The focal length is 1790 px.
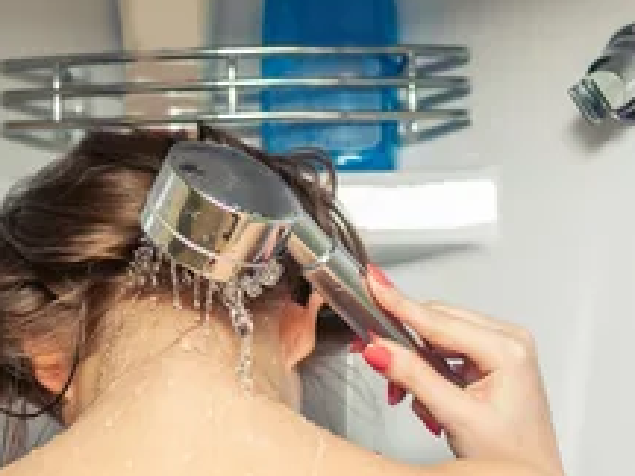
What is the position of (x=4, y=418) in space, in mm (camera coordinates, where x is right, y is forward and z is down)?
(-204, 1153, 118)

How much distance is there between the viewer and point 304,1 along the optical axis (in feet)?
4.40

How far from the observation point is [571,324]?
4.36ft

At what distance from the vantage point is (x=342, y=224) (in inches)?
51.4

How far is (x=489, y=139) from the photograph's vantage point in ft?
4.45

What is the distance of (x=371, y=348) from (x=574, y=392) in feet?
0.55

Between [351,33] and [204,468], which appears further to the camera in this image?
[351,33]

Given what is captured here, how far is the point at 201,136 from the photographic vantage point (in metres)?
1.26

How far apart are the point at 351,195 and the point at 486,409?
0.19 m

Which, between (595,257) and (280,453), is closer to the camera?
(280,453)

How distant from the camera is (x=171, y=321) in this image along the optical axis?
1.16m

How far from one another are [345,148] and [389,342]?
0.55 ft

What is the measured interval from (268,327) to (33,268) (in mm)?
164

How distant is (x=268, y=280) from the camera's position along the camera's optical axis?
1.19m

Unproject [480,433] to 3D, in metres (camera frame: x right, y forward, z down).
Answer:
(0.12, 1.26, 0.14)

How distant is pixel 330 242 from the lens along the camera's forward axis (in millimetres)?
1219

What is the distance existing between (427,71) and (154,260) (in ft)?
0.99

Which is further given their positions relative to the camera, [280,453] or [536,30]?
[536,30]

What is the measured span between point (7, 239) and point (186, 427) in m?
0.19

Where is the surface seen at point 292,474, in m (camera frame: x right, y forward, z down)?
(-0.02, 1.10, 0.15)

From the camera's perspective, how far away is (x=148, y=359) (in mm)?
1146
